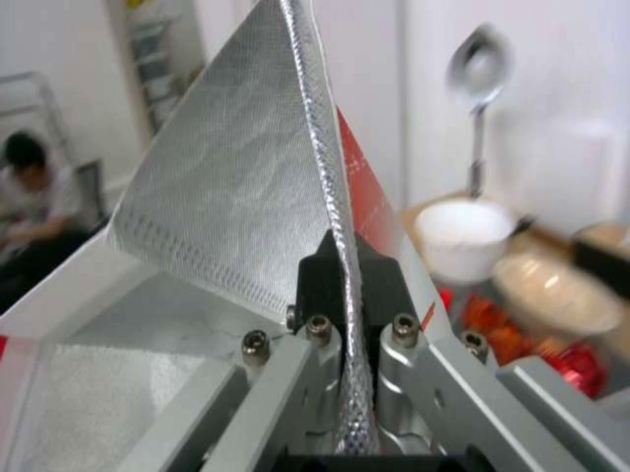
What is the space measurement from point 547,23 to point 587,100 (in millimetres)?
175

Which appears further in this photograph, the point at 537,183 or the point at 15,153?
the point at 15,153

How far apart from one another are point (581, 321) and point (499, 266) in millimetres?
166

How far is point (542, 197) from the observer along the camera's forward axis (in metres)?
0.853

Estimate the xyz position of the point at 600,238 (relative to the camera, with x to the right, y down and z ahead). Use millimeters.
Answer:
(641, 2, 715)

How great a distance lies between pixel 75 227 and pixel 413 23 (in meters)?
1.958

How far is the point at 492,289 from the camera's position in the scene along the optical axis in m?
0.743

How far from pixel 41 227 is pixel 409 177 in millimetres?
1947

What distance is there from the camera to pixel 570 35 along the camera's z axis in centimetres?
72.7

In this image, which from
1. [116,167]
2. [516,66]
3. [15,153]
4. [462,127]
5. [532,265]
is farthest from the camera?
[116,167]

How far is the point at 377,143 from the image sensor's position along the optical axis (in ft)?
4.822

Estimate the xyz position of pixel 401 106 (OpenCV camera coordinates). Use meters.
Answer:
(0.377, -0.445, 1.437)

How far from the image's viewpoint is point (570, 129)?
76.4 centimetres

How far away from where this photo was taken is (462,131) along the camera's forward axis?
1.125m

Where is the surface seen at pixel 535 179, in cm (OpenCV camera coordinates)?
(60.7, -12.1, 88.2)

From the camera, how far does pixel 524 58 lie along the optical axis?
843 millimetres

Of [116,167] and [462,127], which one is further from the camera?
[116,167]

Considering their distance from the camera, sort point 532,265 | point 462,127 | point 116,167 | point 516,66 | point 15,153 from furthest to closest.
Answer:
point 116,167 → point 15,153 → point 462,127 → point 516,66 → point 532,265

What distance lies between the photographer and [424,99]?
1291mm

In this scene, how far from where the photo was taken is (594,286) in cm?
60.7

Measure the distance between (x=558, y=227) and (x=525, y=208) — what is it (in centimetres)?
11.6

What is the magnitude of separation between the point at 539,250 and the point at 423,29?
758 millimetres

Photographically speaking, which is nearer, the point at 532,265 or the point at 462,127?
the point at 532,265
